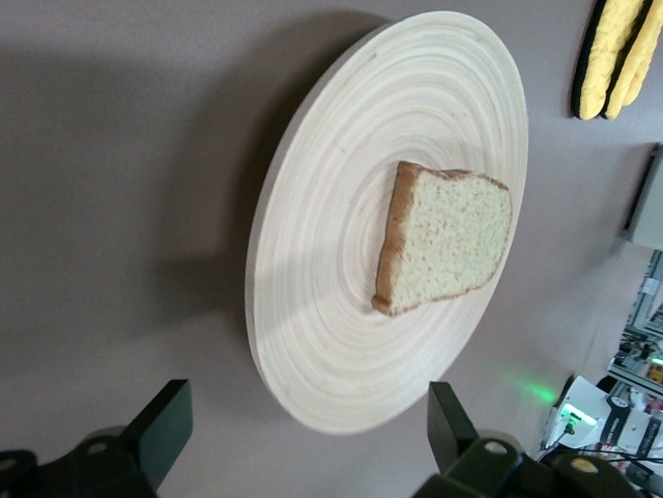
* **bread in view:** YES
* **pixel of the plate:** <332, 310>
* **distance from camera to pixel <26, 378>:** 17.9 centimeters
